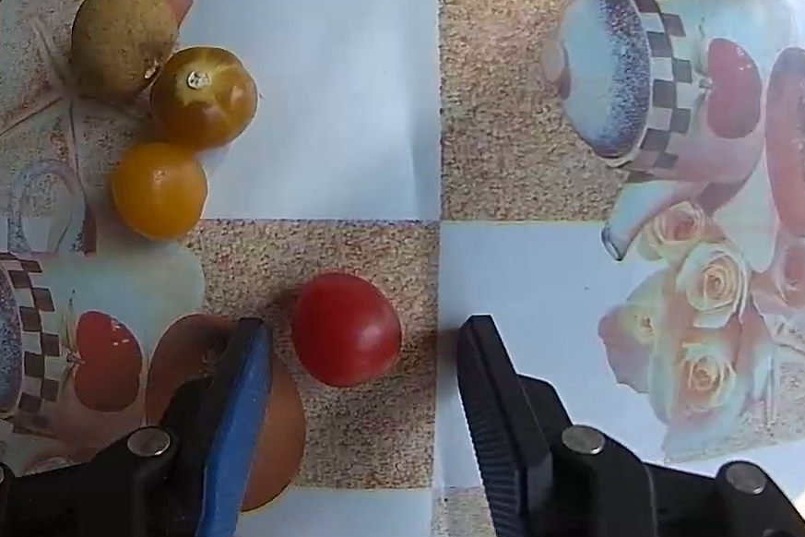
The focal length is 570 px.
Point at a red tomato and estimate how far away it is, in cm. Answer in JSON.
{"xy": [348, 329], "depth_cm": 10.9}
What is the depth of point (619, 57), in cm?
12.7
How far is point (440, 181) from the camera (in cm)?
12.9
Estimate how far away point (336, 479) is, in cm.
12.8
